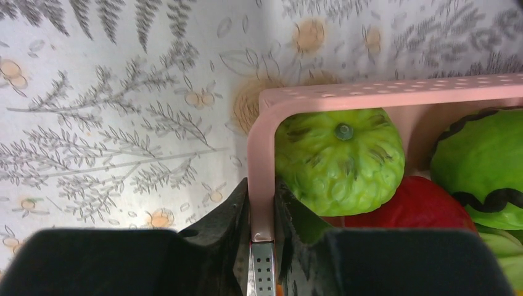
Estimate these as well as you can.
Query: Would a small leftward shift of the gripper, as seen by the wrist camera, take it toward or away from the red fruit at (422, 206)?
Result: away from
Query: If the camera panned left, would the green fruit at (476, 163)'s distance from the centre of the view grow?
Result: yes
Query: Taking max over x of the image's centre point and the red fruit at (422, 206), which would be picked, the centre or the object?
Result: the object
